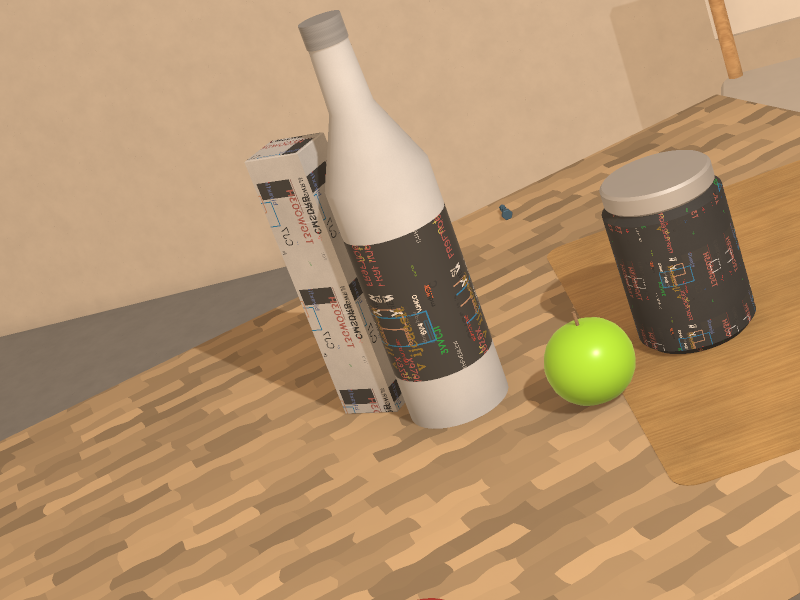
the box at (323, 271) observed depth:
1088 mm
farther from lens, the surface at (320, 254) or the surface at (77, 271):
the surface at (77, 271)
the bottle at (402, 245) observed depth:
1019 mm
